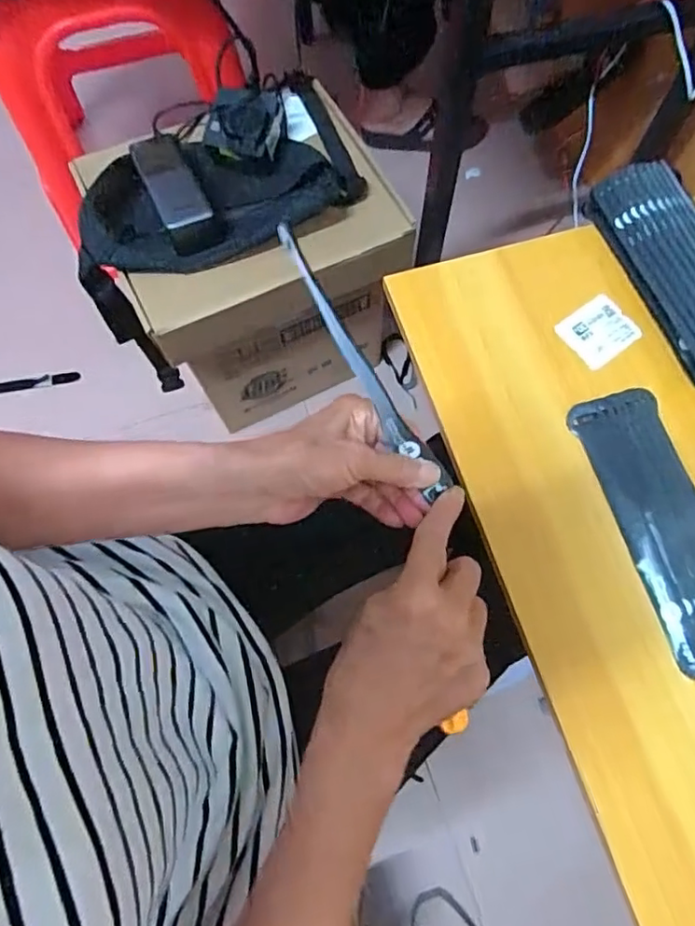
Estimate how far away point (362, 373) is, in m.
0.349
